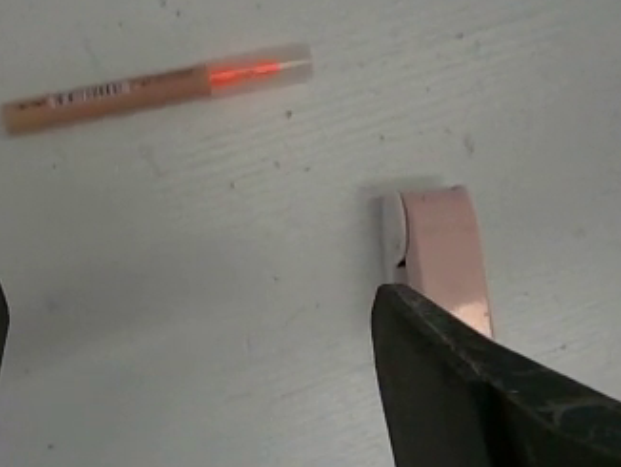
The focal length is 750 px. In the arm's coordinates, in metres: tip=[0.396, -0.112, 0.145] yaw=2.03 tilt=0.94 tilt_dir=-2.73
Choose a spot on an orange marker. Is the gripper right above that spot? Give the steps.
Orange marker: at (275, 65)
Going straight down, the gripper lands at: (178, 277)
Gap right in the picture: about 0.035 m
Gap up in the picture: about 0.078 m
Picture right, in the arm's axes = (cos(yaw), sin(yaw)) = (cos(2.03), sin(2.03)) = (-0.443, 0.896)
Picture up, in the arm's axes = (-sin(yaw), cos(yaw)) = (-0.896, -0.443)
Move = gap right * picture right + gap up * picture up = 0.035 * (-0.443, 0.896) + 0.078 * (-0.896, -0.443) = (-0.085, -0.003) m
Target = tip + move = (0.396, -0.112) + (-0.085, -0.003) = (0.311, -0.115) m
Length of the move = sqrt((-0.085)^2 + (-0.003)^2) = 0.085 m
Lined up (within 0.02 m)? 0.085 >= 0.02, so no
